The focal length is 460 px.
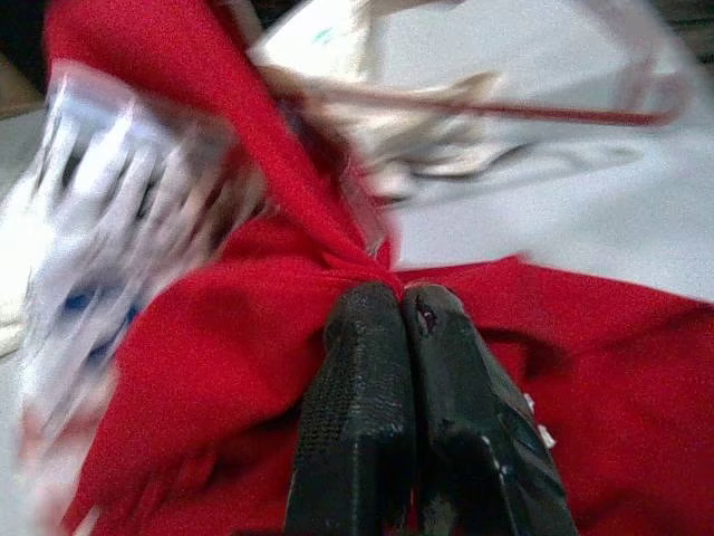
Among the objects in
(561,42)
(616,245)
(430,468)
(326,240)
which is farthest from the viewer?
(561,42)

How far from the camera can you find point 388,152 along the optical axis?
1.099ft

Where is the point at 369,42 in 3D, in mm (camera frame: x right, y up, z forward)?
(9, 236, 467)

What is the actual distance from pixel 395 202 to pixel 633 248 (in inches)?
5.95

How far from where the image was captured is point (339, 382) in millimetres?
65

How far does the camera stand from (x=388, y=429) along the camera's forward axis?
0.189 feet

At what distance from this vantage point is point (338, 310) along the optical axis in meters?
0.08

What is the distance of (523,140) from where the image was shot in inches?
12.66

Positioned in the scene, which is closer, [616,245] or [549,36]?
[616,245]

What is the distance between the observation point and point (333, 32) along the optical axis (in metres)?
0.44

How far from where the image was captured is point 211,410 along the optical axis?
0.10m

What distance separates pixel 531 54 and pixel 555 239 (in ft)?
0.66

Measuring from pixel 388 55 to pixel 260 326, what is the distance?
1.343 feet

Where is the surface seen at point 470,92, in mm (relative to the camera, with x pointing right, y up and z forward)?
(87, 143, 360)

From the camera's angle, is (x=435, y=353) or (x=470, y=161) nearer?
(x=435, y=353)

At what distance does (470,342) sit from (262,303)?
0.173 ft

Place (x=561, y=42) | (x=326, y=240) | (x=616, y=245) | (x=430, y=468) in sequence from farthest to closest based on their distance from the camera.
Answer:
(x=561, y=42)
(x=616, y=245)
(x=326, y=240)
(x=430, y=468)

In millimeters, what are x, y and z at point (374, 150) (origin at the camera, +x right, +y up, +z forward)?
(10, 89, 334)

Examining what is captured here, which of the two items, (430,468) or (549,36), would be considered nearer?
(430,468)

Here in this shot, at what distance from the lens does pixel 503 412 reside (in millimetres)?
59

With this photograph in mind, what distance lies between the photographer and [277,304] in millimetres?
103

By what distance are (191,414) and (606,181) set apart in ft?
0.90

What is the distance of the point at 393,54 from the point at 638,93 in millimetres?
225
